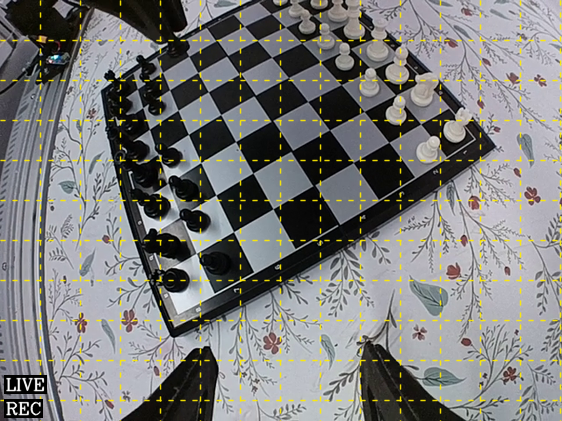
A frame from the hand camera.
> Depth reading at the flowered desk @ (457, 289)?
18.1 cm.
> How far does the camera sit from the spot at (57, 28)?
33.6 cm.
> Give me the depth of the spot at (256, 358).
19.3 cm.
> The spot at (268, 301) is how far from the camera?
20.4 cm.
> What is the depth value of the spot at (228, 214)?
21.0 cm.
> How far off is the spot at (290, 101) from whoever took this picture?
22.8 cm.
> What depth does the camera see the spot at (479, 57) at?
23.1 cm.
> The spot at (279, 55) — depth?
24.5 cm.
